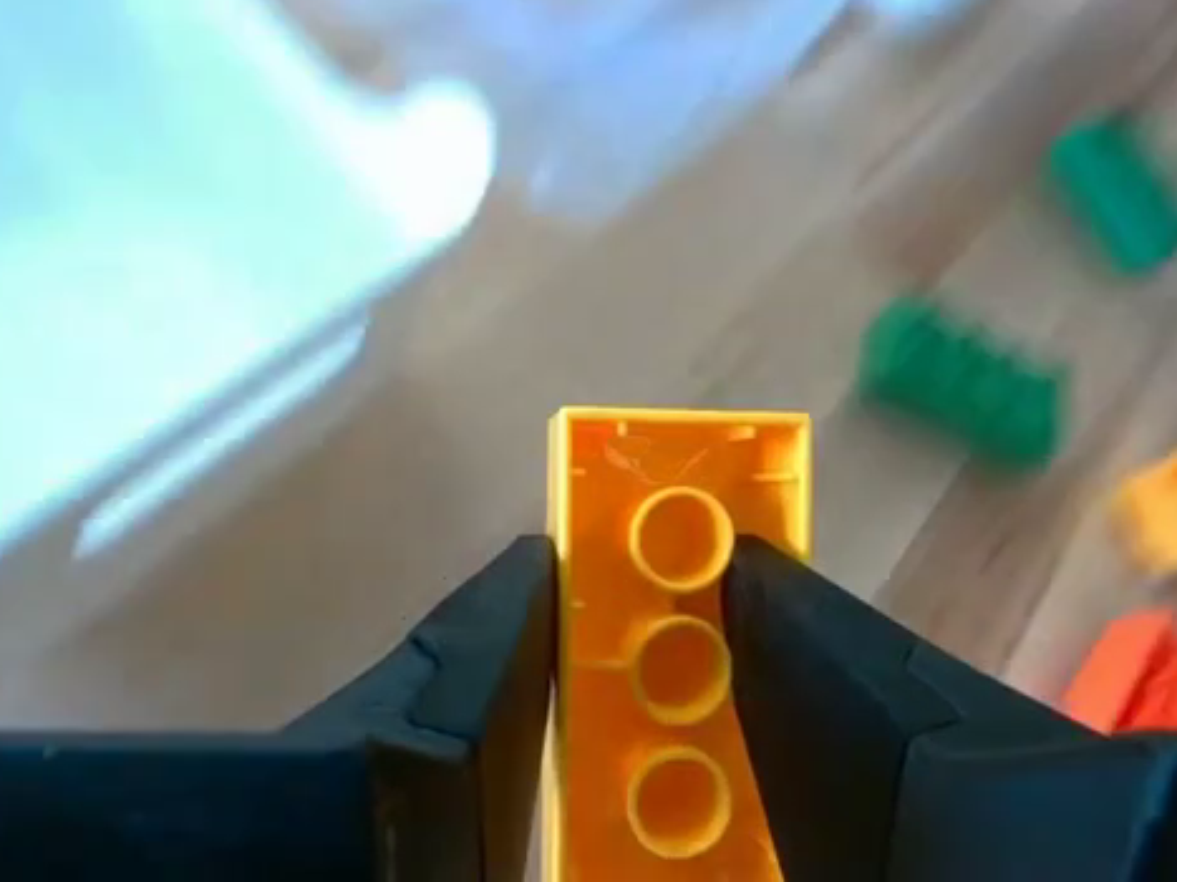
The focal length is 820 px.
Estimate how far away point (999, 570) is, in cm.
25.4
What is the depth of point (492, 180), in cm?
25.1
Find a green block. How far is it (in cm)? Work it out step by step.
Location: (938, 369)
Edge pixels: (865, 334), (1061, 432)
Apparent span = √((1061 − 865)² + (432 − 334)²) = 219 px
True span ≈ 6.8 cm
Distance = focal length × true span / apparent span = 820 × 6.8 / 219 = 25.5 cm
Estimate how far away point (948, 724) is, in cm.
6.0
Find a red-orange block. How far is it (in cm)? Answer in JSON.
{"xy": [1158, 684], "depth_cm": 22.6}
